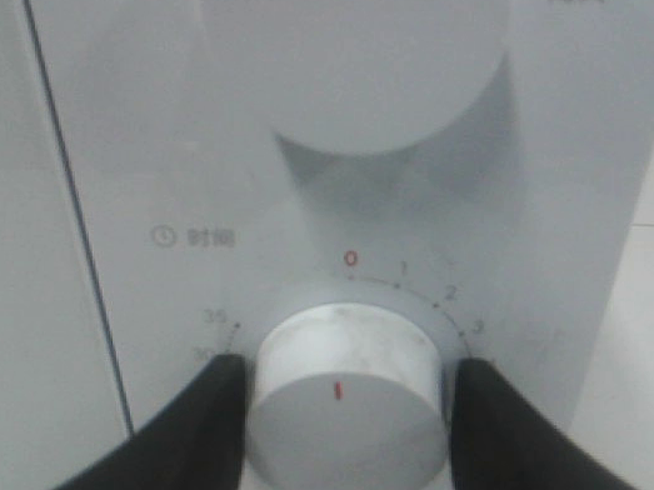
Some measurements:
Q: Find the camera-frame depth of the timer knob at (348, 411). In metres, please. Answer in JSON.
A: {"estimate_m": 0.104}
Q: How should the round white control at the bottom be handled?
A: Grip its sides and twist gently
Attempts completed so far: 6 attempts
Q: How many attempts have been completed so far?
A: 6 attempts
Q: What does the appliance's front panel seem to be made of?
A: Smooth white plastic
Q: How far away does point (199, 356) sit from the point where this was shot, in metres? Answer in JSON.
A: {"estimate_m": 0.119}
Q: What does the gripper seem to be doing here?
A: It seems to be getting ready to grip and turn a dial on an appliance.
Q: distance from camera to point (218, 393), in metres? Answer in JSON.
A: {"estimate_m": 0.098}
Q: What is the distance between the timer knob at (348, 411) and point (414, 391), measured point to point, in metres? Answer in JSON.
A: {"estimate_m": 0.011}
